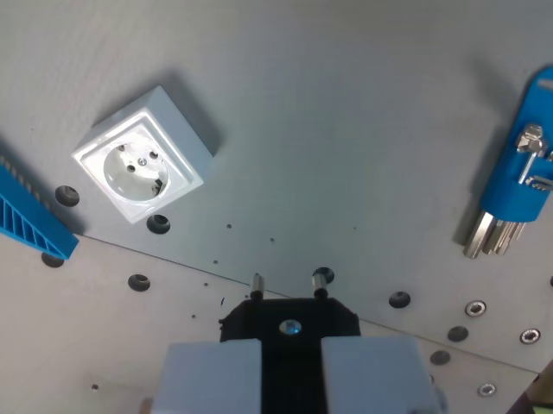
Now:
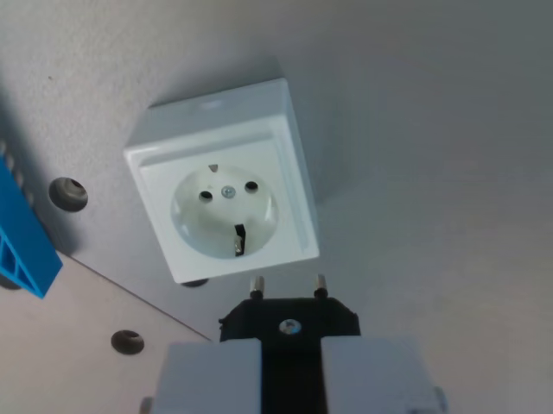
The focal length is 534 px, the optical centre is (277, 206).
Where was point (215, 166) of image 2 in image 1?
[121, 147]
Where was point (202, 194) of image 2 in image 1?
[128, 167]
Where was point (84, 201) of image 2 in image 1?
[78, 198]
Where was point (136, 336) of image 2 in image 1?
[145, 280]
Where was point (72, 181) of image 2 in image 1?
[68, 188]
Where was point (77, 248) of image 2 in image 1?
[85, 229]
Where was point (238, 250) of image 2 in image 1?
[155, 193]
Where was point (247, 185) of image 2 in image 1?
[150, 154]
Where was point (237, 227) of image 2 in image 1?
[156, 181]
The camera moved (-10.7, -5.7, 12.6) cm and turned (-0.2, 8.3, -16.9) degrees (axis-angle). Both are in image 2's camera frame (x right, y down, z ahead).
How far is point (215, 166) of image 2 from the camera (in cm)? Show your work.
In image 1: (121, 147)
Lens distortion: small
With the camera's turn undone = (121, 147) rotated by (0.2, -8.3, 16.9) degrees = (60, 85)
Parallax in x = 60 - 215 = -155 px
Pixels from centre = 60 - 277 = -217 px
Depth = (focal length * move right - pixels from centre * move ahead) / parallax = (534 * (-10.7) - (-217) * 12.6) / (-155) = (-5713.8 - (-2734.2)) / (-155) = -2979.6 / (-155) = 19.2 cm
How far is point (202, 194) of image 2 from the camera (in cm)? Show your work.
In image 1: (128, 167)
Lens distortion: small
With the camera's turn undone = (128, 167) rotated by (0.2, -8.3, 16.9) degrees = (61, 108)
Parallax in x = 61 - 202 = -141 px
Pixels from centre = 61 - 277 = -216 px
Depth = (focal length * move right - pixels from centre * move ahead) / parallax = (534 * (-10.7) - (-216) * 12.6) / (-141) = (-5713.8 - (-2721.6)) / (-141) = -2992.2 / (-141) = 21.2 cm
